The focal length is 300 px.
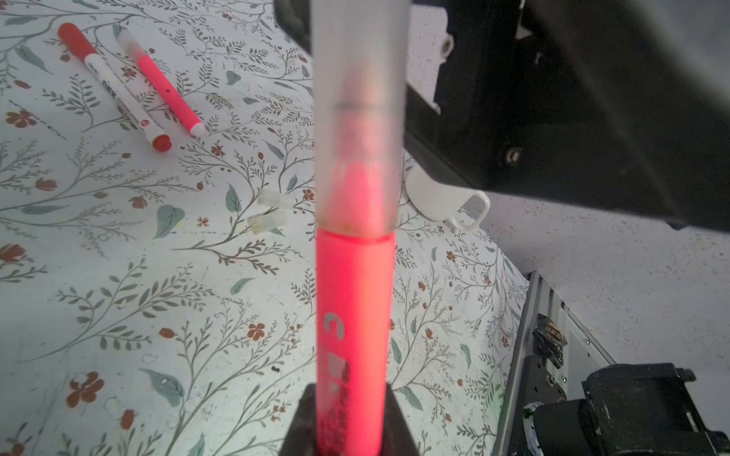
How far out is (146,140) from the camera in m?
0.268

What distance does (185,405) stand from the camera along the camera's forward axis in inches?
7.41

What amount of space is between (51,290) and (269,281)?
14.2 cm

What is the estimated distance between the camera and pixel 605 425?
278 mm

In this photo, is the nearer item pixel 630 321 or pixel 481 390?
pixel 481 390

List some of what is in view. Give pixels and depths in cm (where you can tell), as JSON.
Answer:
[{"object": "red-ended white pen", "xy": [113, 87], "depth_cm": 26.3}, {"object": "capped pink pen", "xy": [166, 91], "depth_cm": 29.5}, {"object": "see-through whitish pen cap", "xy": [360, 104]}]

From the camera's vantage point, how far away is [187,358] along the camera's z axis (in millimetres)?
202

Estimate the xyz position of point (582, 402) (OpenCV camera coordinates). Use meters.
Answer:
(0.226, 0.171, 0.321)

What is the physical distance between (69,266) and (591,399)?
0.449 metres

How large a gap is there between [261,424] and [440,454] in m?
0.172

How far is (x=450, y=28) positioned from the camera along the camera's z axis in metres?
0.100

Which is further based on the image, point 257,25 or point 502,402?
point 257,25

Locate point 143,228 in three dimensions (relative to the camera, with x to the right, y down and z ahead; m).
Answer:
(-0.176, 0.000, 0.228)

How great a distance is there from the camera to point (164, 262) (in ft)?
0.736

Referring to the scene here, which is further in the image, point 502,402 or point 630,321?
point 630,321

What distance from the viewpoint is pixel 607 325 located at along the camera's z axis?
568 mm

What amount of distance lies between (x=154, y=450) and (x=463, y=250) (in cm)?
43.4

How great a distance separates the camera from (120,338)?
186 millimetres
